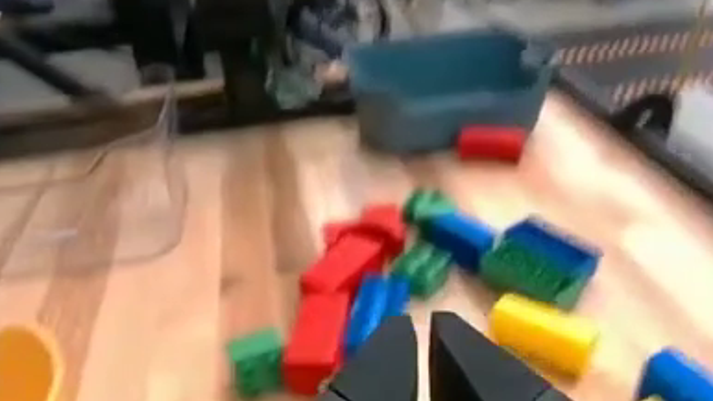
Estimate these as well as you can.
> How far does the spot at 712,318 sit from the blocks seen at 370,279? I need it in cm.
Around 22.7cm
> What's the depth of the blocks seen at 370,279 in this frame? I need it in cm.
Around 41.1cm
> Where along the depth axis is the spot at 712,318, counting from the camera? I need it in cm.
Around 38.8cm
